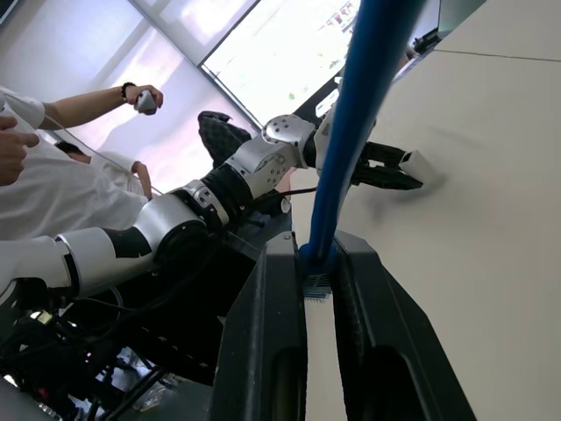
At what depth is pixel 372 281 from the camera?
6.9cm

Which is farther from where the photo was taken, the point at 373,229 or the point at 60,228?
the point at 60,228

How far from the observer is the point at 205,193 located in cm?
38.7

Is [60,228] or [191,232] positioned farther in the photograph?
[60,228]

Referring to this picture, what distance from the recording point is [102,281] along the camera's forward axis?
1.088 feet

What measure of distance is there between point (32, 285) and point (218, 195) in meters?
0.193

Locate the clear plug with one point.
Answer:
(318,287)

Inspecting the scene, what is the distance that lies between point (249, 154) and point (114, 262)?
0.190 m

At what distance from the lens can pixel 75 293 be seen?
1.046ft

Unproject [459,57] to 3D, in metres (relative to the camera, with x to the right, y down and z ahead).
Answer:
(0.293, -0.253, 0.551)

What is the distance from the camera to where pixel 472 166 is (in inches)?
13.86

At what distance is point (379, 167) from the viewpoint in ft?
1.265

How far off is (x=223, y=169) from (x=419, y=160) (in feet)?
0.729

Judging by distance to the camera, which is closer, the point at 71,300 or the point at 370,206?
the point at 71,300

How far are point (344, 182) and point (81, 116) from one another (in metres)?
1.099

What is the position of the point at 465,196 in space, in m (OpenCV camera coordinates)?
(0.181, -0.017, 0.331)

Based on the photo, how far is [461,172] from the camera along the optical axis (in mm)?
358

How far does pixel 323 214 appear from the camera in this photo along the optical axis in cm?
7.3
